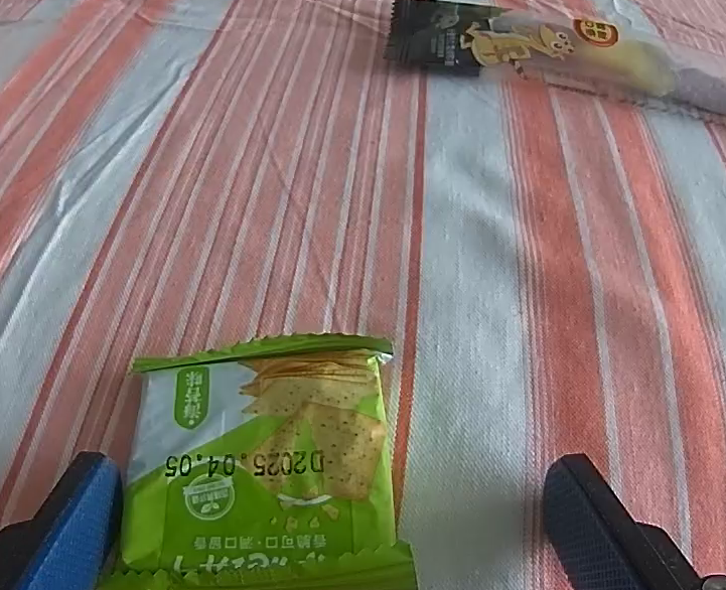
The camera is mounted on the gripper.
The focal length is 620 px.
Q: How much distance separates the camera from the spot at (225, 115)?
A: approximately 19.4 cm
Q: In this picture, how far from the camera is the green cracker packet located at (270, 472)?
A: approximately 11.0 cm
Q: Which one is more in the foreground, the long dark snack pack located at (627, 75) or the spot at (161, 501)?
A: the spot at (161, 501)
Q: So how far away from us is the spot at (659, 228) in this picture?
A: approximately 17.0 cm
